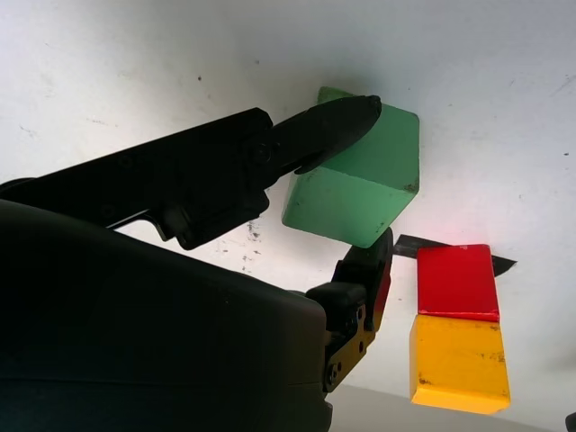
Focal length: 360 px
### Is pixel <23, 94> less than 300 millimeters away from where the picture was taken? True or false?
True

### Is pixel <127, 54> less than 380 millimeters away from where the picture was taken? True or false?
True

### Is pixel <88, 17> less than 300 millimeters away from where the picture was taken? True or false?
True

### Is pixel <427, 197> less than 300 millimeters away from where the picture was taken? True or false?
True

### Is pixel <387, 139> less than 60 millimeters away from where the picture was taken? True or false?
False

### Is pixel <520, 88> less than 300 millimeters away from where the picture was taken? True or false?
True

